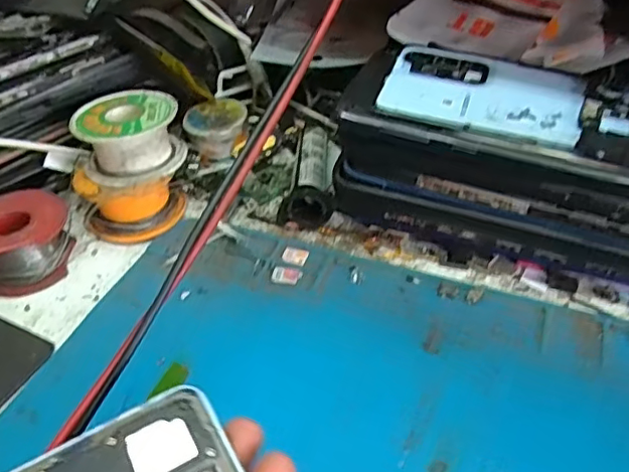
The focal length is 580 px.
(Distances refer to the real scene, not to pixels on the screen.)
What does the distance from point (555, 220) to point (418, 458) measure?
0.379ft

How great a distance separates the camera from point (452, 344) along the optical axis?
0.818 feet

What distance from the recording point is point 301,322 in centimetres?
26.4

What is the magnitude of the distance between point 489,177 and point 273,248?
0.112 meters

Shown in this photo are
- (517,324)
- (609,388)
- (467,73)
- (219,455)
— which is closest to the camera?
(219,455)

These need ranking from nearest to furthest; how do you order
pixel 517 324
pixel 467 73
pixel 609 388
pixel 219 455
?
1. pixel 219 455
2. pixel 609 388
3. pixel 517 324
4. pixel 467 73

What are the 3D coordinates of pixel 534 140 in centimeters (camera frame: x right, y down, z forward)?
(9.1, -3.9, 24.2)

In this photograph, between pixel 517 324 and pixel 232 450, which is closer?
pixel 232 450

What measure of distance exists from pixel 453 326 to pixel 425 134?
0.084m

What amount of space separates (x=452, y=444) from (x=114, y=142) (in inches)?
8.02

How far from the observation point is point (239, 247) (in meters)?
0.301

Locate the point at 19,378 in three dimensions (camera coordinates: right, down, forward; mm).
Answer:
(-124, 60, 244)

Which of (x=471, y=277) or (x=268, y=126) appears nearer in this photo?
(x=268, y=126)

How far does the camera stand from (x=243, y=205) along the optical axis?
32.9 cm

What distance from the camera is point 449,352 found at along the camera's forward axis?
247 mm

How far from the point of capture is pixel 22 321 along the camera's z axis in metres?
0.272

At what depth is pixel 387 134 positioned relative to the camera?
254mm

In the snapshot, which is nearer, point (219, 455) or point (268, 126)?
point (219, 455)

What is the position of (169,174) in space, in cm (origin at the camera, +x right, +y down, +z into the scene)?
(-7.5, -3.2, 30.2)

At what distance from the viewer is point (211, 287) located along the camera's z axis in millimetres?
281

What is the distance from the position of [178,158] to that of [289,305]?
104 mm

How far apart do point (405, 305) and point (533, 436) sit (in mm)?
77

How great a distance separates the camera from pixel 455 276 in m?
0.285
